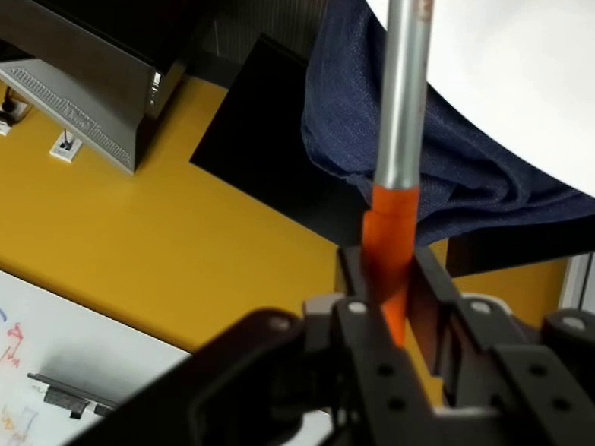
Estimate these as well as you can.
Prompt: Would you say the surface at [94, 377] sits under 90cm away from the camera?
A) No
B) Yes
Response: A) No

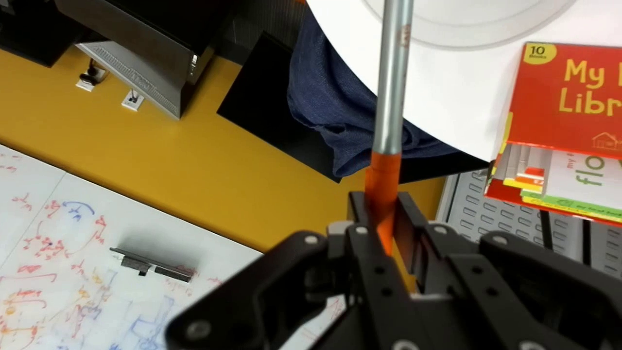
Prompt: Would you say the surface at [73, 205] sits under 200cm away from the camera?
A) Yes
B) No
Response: A) Yes

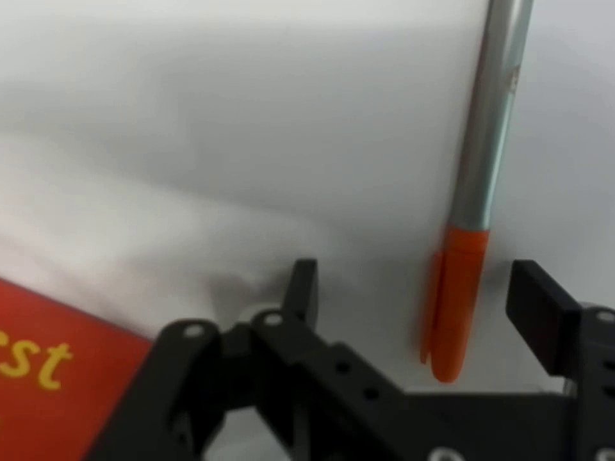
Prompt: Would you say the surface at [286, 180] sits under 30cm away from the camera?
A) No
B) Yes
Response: B) Yes

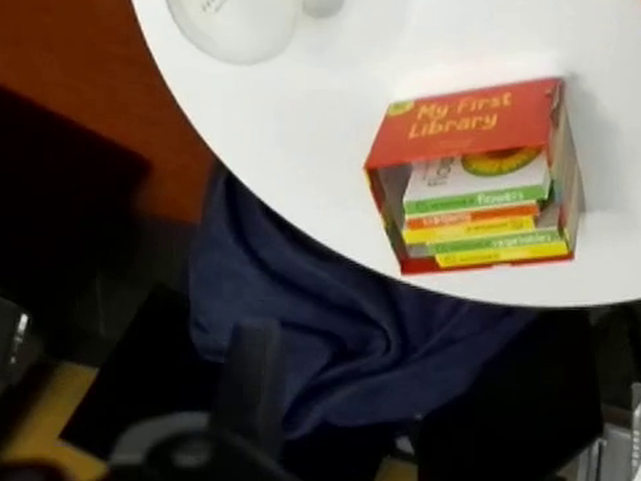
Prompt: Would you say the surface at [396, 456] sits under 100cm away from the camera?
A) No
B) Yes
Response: A) No

